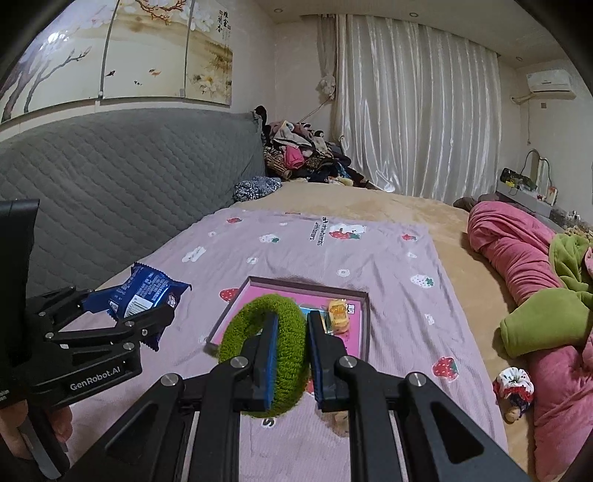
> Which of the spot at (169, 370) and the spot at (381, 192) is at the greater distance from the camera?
The spot at (381, 192).
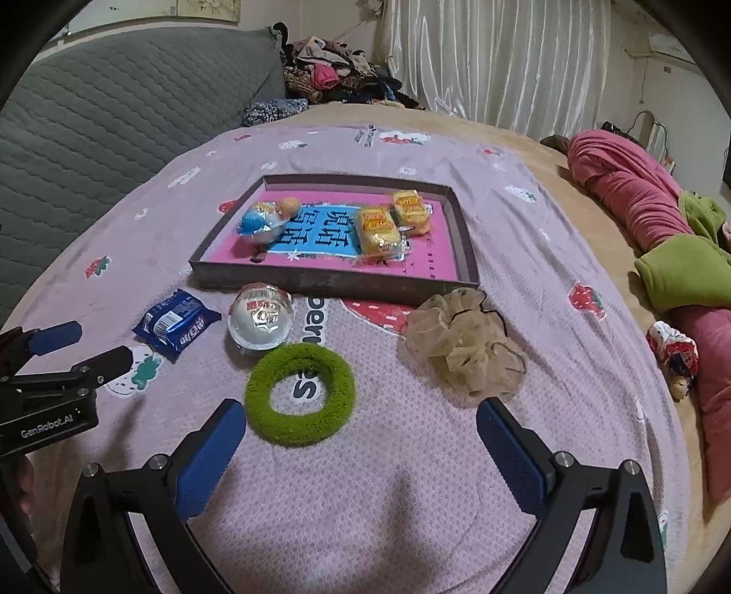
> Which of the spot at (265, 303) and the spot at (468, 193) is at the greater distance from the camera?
The spot at (468, 193).
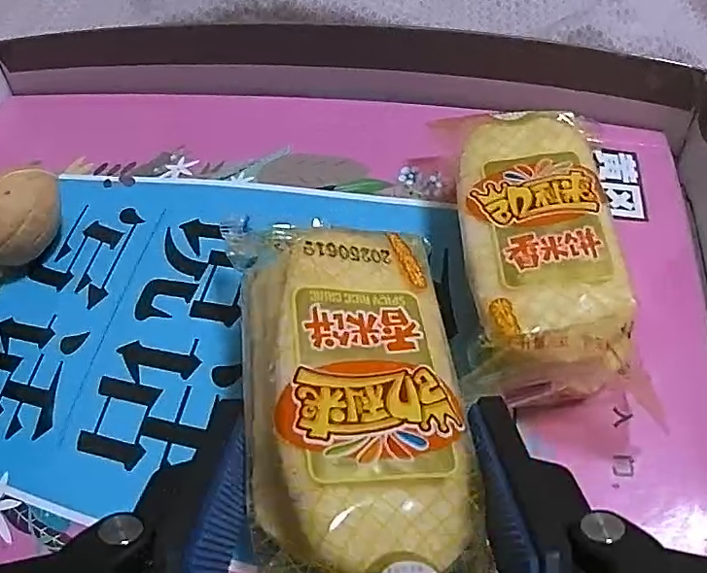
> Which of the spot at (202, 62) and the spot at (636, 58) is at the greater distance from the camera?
The spot at (202, 62).
